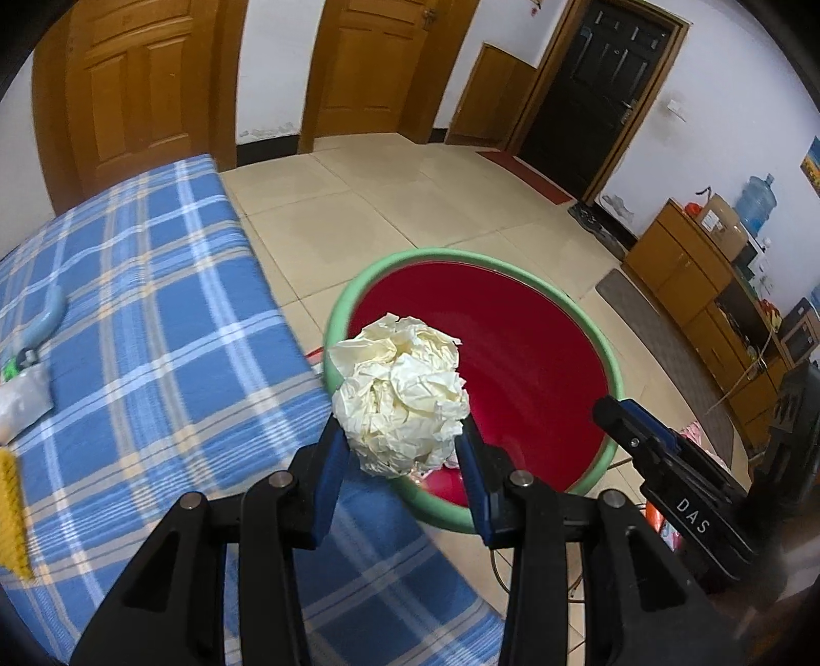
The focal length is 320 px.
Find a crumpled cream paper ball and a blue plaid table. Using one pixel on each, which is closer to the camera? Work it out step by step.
Crumpled cream paper ball: at (403, 395), depth ≈ 10.3 cm
Blue plaid table: at (154, 359), depth ≈ 13.7 cm
Depths: 10.3 < 13.7
Closer to the camera: crumpled cream paper ball
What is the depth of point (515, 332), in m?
0.324
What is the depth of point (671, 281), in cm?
133.4
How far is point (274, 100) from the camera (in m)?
1.060
